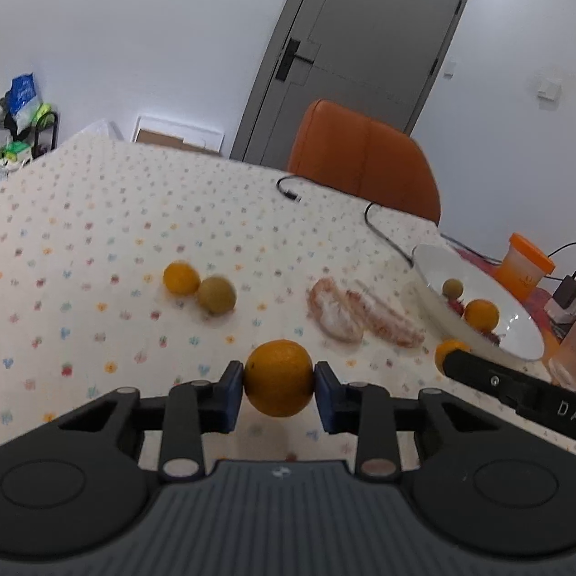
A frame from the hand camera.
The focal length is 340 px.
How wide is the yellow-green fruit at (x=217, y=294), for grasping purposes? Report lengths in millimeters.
27 mm.
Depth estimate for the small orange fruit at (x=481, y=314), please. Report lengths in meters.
0.328 m.
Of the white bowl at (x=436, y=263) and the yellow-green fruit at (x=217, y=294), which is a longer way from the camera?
The white bowl.
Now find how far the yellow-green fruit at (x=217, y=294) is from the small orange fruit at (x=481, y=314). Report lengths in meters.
0.287 m.
